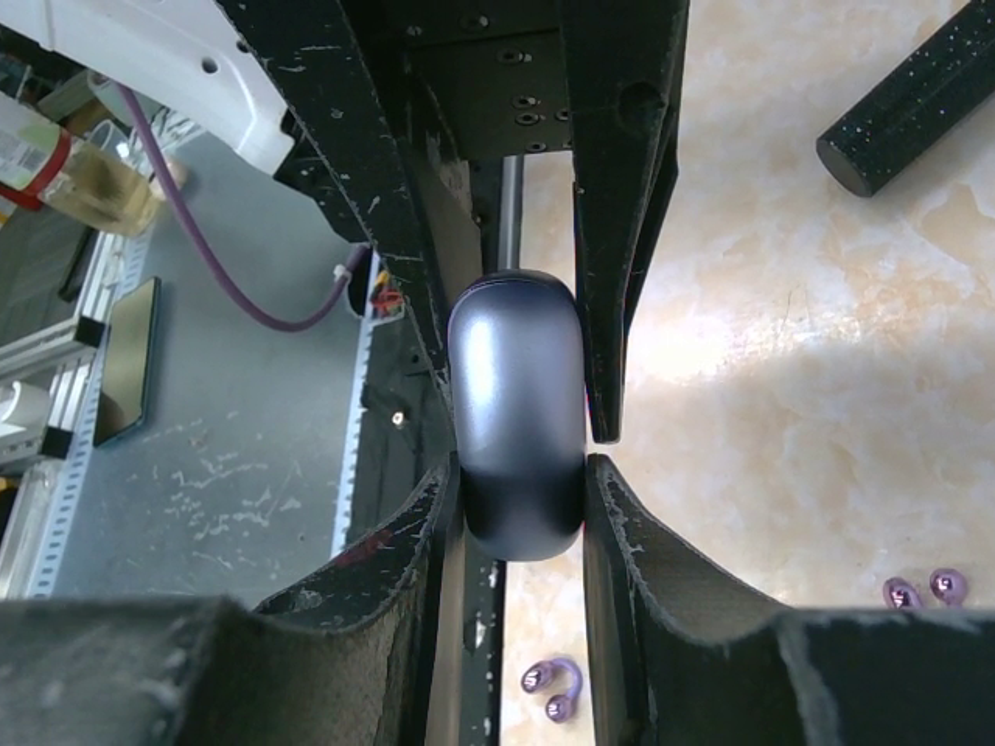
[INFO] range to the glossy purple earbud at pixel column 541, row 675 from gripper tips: 8.5 inches
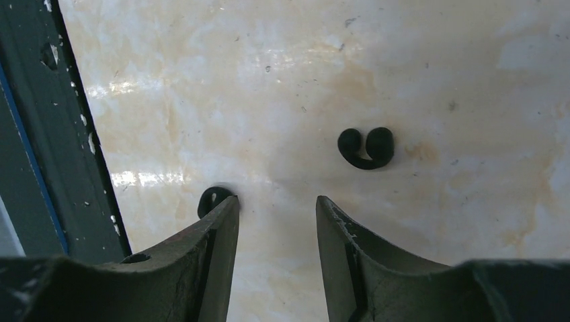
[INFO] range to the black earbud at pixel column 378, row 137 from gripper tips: 2.3 inches
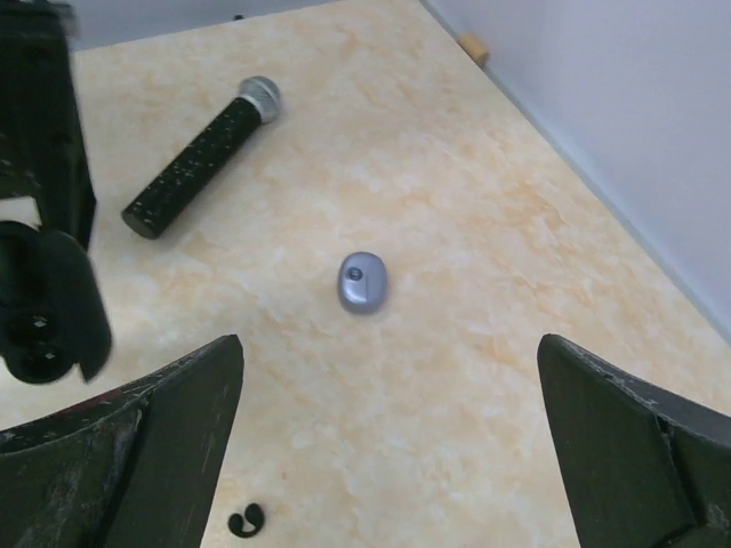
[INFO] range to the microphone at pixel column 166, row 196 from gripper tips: 16.2 inches
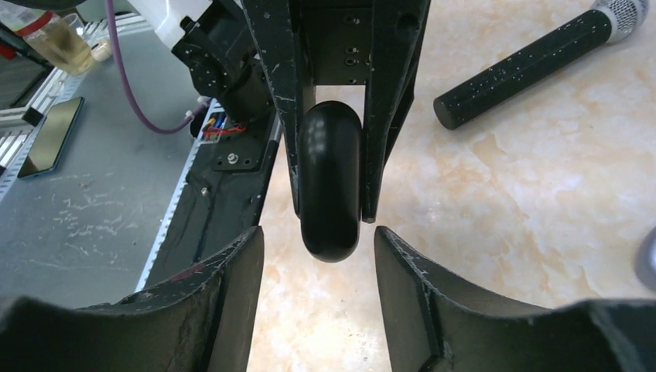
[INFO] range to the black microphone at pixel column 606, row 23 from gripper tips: 15.3 inches
